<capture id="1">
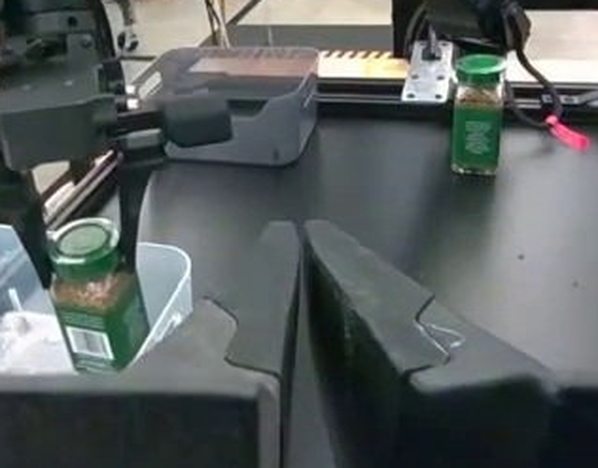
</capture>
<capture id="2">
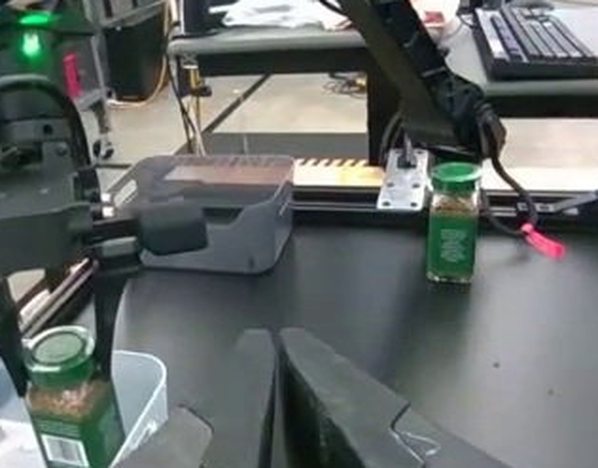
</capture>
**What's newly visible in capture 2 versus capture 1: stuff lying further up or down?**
up

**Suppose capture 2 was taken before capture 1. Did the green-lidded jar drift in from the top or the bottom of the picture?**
the bottom

